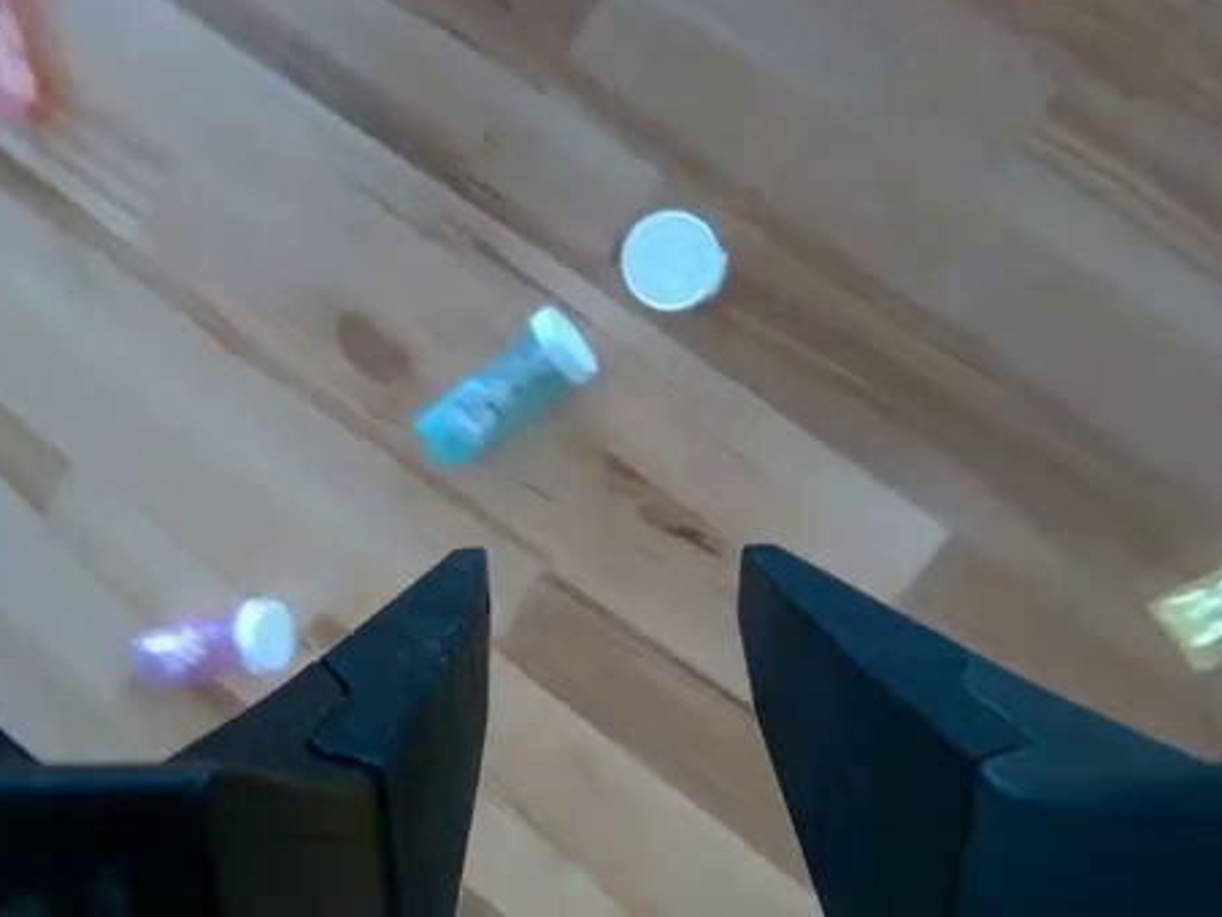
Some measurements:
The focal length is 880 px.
depth from camera for the white cap at column 674, row 258
Use centimetres. Roughly is fine. Answer in a sentence.
Answer:
The depth is 24 cm.
depth from camera for the pink bottle at column 193, row 650
Use centimetres. Roughly is fine. Answer in a sentence.
Answer:
The depth is 36 cm.
depth from camera for the orange-red bottle at column 14, row 77
Use centimetres. Roughly is fine. Answer in a sentence.
Answer:
The depth is 35 cm.
What is the true 3D distance from the white cap at column 674, row 258 to the orange-red bottle at column 14, row 77, in centimetres? Roughly is fine. Tell me briefly.
Answer:
Looks like 29 cm.
Check whether the width of the white cap at column 674, row 258 is under 4 cm. True or false?
Answer:
True.
